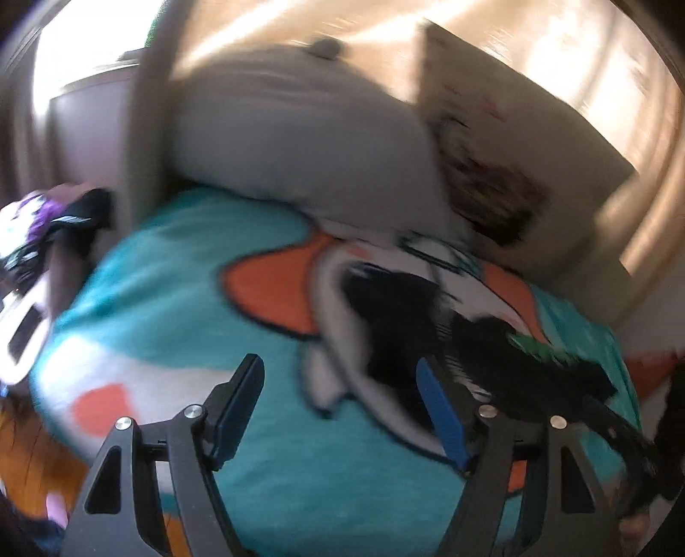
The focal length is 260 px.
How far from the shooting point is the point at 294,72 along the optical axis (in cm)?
21.5

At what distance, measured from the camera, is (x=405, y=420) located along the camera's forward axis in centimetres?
18.4

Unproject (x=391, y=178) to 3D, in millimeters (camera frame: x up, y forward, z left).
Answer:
(125, 283, -59)

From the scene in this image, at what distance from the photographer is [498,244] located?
38.1 cm

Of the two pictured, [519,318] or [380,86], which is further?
[519,318]

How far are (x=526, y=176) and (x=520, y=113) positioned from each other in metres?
0.085

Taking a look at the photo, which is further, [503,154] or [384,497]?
[503,154]

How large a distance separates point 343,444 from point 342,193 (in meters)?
0.250

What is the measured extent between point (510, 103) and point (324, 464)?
0.398 m

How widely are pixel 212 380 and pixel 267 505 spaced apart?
9.3 cm

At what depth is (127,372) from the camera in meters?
0.135

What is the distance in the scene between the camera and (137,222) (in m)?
0.244

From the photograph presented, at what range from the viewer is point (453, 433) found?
7.0 cm

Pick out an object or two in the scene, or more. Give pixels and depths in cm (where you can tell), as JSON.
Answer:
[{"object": "printed beige pillow", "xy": [505, 150], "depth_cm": 24.7}, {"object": "pants", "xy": [394, 313]}, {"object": "blanket", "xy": [180, 274], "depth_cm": 19.9}, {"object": "grey pillow", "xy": [300, 142], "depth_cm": 24.3}]

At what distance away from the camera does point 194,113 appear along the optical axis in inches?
8.66

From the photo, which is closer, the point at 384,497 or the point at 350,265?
the point at 384,497

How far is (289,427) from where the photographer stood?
157mm

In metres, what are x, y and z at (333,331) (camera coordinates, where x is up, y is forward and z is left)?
(-0.037, 0.221, 0.006)
